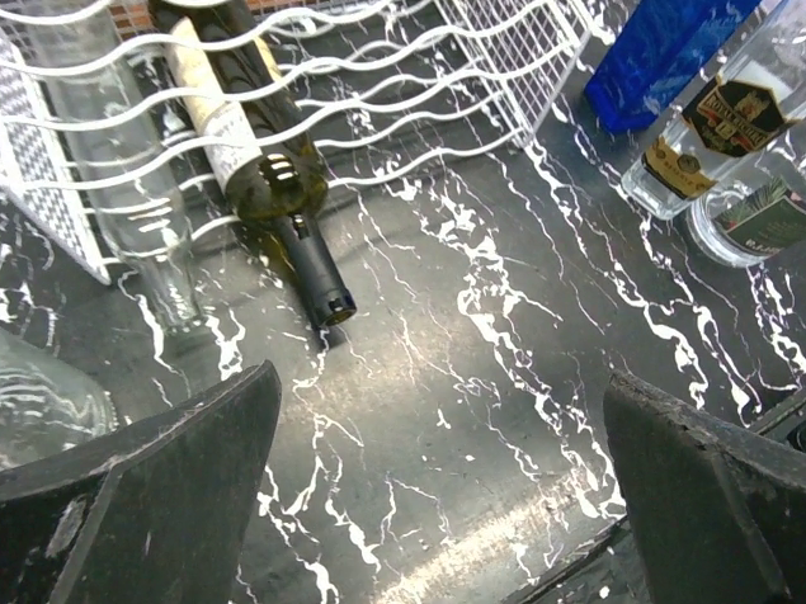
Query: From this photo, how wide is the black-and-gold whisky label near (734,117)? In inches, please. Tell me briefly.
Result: Around 2.3 inches across.
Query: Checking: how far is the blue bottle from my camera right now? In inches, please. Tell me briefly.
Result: Estimated at 17.0 inches.
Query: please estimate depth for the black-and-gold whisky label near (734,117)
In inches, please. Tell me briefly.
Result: Roughly 15.7 inches.
